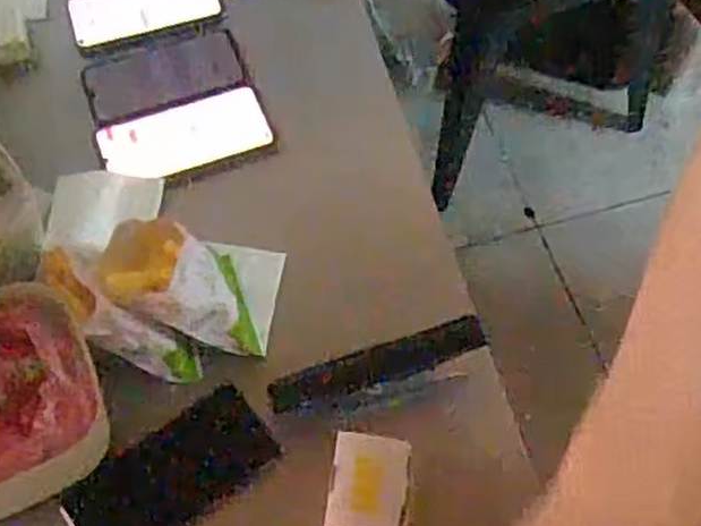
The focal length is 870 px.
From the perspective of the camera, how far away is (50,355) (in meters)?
0.61

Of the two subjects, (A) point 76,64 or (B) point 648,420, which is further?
(A) point 76,64

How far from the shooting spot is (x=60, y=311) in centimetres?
62.6

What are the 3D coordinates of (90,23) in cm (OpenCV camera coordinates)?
(-24.8, -22.8, 82.6)

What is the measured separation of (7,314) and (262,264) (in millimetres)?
210

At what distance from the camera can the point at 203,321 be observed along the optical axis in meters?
0.63

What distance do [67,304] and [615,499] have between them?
0.41 meters

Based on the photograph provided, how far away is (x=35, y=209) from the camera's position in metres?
0.73

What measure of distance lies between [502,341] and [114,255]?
29.2 centimetres

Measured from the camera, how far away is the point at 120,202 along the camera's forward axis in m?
0.76

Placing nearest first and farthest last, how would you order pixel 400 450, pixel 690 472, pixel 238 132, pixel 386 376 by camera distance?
1. pixel 690 472
2. pixel 400 450
3. pixel 386 376
4. pixel 238 132

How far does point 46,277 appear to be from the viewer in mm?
636

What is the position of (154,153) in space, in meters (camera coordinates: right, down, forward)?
(-0.173, -0.096, 0.765)

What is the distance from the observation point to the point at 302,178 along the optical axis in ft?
2.64

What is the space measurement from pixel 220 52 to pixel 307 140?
0.13 m

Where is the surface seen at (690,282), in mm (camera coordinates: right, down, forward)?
(148, 9, 395)

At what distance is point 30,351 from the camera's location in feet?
1.98

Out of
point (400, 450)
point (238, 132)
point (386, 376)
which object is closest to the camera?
point (400, 450)

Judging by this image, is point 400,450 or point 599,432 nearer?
point 599,432

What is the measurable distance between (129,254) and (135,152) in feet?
0.56

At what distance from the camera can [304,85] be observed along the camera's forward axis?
0.81 meters

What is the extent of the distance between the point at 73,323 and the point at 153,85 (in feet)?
1.00

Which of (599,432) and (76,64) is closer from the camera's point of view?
(599,432)
